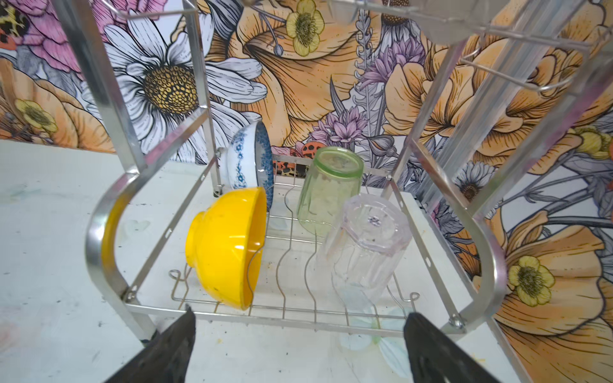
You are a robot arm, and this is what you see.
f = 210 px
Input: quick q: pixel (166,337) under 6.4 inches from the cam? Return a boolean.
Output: true
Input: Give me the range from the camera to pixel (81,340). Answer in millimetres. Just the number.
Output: 218
